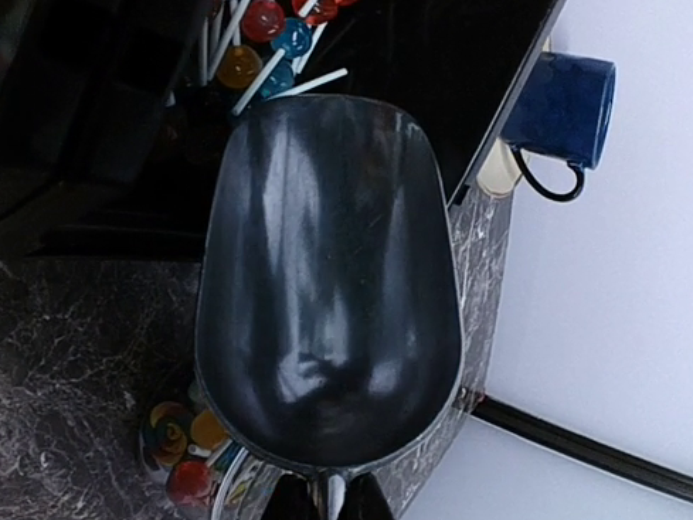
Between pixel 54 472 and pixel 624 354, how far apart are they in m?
0.64

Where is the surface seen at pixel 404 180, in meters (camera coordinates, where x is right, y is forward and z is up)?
(0.015, 0.122, 0.020)

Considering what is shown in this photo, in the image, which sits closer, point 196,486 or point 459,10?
point 459,10

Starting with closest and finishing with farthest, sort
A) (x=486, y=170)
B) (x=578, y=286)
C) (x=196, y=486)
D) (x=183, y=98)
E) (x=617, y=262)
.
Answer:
(x=183, y=98)
(x=196, y=486)
(x=486, y=170)
(x=617, y=262)
(x=578, y=286)

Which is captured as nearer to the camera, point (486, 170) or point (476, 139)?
point (476, 139)

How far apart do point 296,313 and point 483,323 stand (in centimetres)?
50.4

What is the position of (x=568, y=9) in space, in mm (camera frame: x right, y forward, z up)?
(221, 398, 243)

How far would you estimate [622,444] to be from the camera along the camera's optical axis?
0.65 metres

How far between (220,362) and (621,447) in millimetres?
774

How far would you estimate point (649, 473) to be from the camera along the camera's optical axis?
0.63 metres

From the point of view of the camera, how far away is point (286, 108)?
0.12 metres

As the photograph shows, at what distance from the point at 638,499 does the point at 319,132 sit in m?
0.80

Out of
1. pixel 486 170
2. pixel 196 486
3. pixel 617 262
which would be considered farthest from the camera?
pixel 617 262

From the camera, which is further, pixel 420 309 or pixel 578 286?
pixel 578 286

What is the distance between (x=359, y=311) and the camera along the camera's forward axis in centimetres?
11.3

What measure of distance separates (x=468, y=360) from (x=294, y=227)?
50.5cm

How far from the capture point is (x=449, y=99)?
0.14m

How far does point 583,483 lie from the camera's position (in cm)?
66.1

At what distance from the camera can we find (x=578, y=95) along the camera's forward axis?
0.31m

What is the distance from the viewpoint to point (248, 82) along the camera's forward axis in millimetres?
137

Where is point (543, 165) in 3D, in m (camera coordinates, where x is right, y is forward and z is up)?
(0.221, 0.507, 0.105)

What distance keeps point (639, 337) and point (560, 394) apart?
178mm

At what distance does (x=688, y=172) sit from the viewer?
41.0 cm
